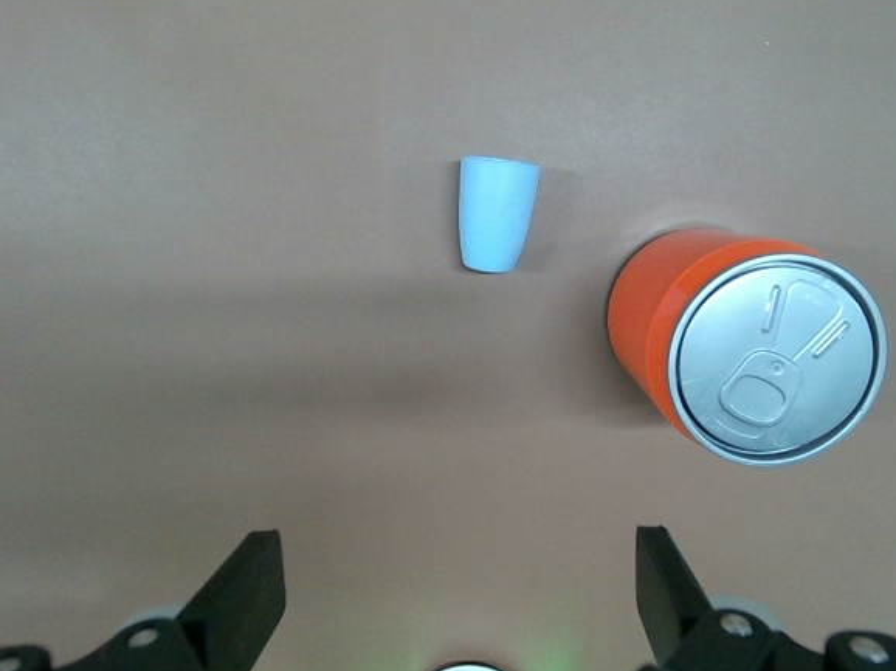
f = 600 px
distance from fingertips to the can at 744,347: 0.346m
